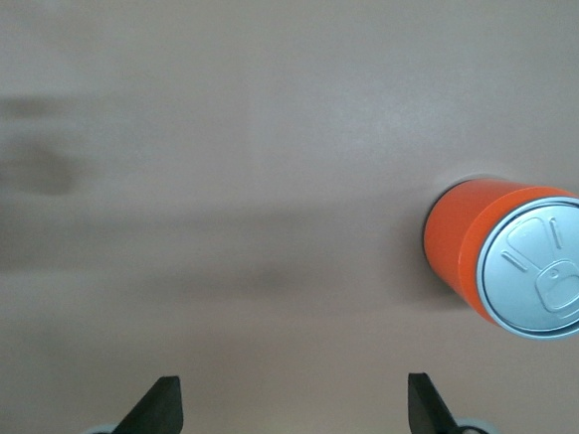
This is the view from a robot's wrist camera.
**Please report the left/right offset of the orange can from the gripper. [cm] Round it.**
right 25

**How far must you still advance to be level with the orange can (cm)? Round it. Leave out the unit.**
26

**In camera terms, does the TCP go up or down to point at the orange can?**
up

